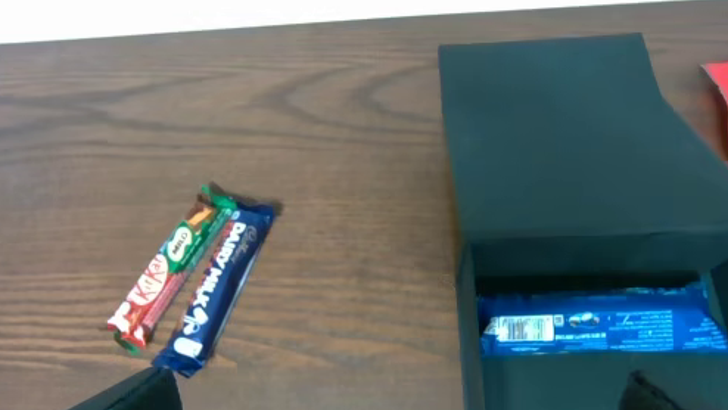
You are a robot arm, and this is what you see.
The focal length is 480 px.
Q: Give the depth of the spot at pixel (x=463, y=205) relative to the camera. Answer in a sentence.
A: I'd say 32.8 centimetres.
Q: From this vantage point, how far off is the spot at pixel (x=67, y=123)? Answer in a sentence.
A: I'd say 49.7 centimetres.
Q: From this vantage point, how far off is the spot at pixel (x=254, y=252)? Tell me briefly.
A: Roughly 40.2 centimetres from the viewpoint.
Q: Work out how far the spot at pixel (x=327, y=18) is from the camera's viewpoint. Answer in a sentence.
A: The depth is 52.6 centimetres.
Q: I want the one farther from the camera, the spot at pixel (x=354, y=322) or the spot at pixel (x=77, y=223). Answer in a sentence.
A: The farther one is the spot at pixel (x=77, y=223).
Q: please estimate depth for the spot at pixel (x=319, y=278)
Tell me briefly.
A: 39.0 centimetres, roughly.
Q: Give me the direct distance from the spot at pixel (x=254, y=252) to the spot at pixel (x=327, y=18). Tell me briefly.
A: Roughly 27.5 centimetres.
